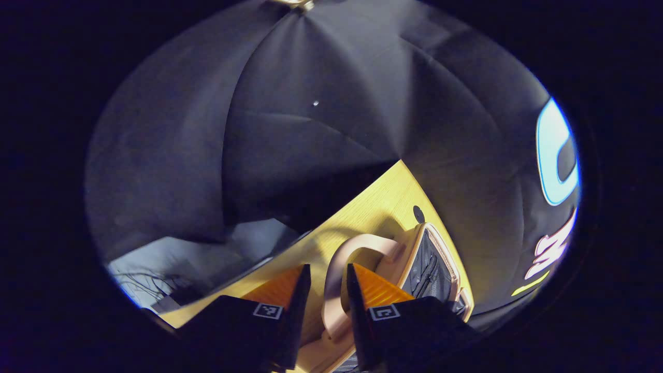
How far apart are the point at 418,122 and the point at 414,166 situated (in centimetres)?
15.5

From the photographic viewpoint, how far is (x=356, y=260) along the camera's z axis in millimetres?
187

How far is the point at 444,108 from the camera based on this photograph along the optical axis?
0.262 metres

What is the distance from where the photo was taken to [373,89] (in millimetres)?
288

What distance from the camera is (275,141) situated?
1.195ft

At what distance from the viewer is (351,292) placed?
0.302 feet

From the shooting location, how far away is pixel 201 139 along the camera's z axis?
215mm

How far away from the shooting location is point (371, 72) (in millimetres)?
247

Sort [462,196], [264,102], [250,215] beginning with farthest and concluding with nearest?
[250,215] > [462,196] > [264,102]

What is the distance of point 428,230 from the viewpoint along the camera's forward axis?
0.212 meters

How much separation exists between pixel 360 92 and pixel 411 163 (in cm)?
27.7

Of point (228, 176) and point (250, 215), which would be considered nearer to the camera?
point (228, 176)

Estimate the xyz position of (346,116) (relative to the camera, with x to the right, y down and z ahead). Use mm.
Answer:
(37, -198, 357)

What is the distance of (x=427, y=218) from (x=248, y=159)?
1.641 ft

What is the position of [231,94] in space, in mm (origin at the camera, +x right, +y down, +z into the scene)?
(-161, -177, 191)

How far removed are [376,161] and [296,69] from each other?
366 millimetres

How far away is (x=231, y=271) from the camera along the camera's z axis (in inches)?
20.72

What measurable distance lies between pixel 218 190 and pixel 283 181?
0.654 feet

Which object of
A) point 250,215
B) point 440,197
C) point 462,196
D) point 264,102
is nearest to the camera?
point 264,102

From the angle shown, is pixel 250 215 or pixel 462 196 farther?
pixel 250 215

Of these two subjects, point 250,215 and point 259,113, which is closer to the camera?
point 259,113

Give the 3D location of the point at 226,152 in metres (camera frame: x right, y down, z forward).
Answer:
(-0.233, -0.096, 0.310)

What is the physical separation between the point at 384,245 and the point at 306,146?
34.0cm
